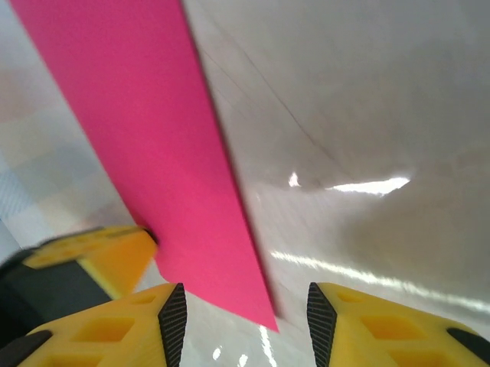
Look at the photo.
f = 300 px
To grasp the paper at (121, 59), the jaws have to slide left.
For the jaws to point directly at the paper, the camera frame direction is up.
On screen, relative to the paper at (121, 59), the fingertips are lower.
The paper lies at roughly 5 inches from the camera.
